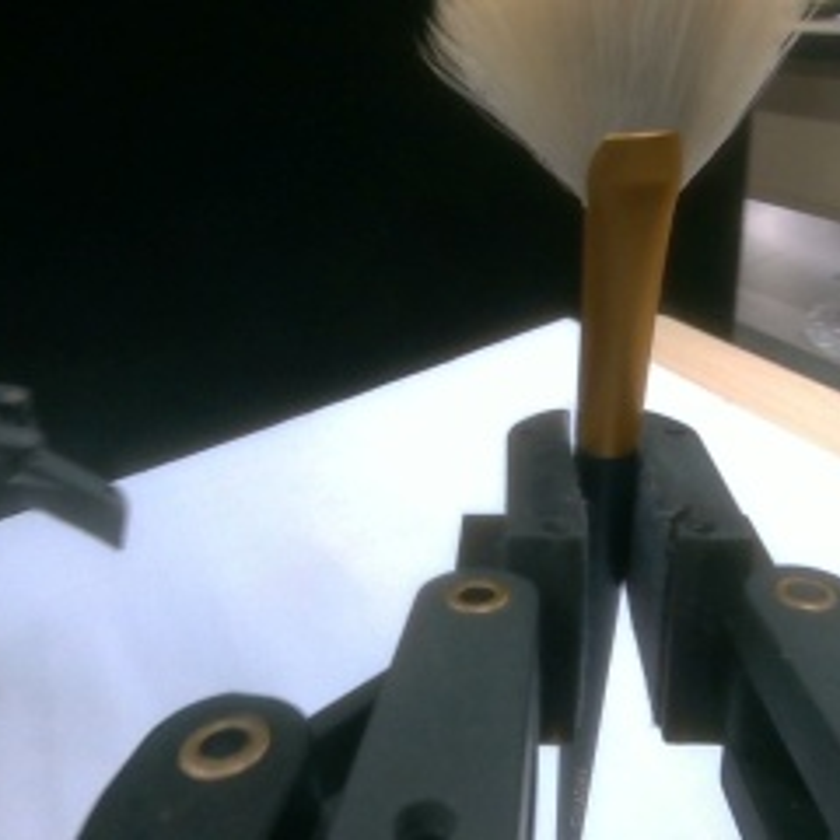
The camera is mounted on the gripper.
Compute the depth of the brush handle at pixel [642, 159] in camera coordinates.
Looks like 7.5 cm.
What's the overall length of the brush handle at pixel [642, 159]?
I'd guess 3.8 cm.
